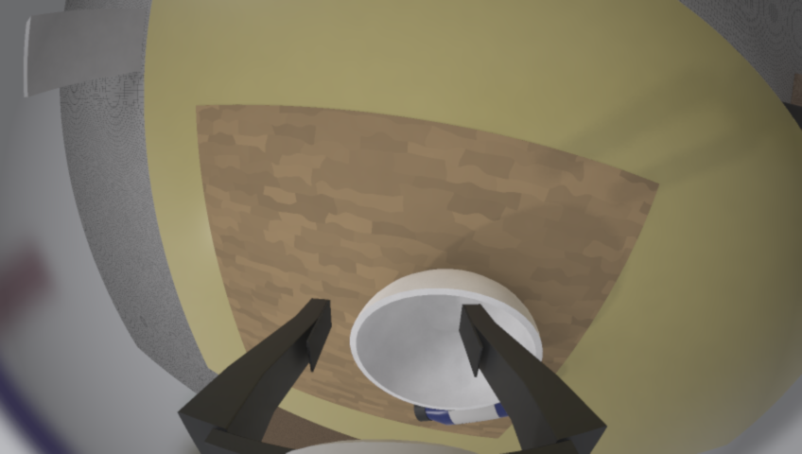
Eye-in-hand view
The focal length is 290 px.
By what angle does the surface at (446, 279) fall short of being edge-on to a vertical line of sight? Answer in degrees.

8

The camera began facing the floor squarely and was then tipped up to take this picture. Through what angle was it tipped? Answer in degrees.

29

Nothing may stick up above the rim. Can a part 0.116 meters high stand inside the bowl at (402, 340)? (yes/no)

No.

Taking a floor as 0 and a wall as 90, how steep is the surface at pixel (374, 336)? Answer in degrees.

65

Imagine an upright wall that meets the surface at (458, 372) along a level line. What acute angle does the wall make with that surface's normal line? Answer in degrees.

57

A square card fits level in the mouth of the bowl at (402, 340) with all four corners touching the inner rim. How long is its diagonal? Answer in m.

0.125

